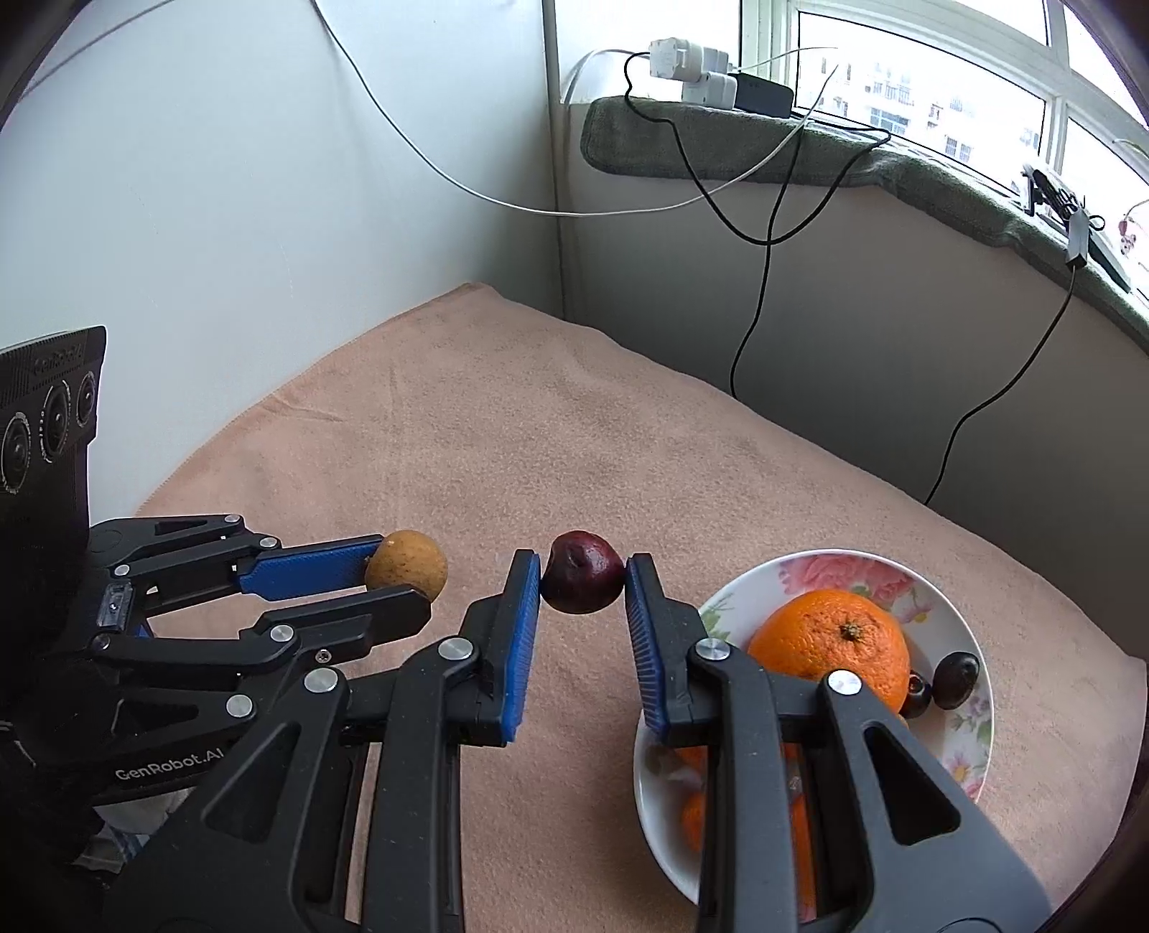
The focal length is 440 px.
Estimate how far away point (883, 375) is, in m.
0.320
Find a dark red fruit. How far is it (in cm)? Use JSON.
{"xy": [584, 575], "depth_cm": 11.5}
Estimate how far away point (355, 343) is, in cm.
36.8
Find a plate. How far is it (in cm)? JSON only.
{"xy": [935, 629], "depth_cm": 15.1}
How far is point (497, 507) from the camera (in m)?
0.251
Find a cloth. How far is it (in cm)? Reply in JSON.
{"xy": [480, 423], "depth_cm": 29.8}
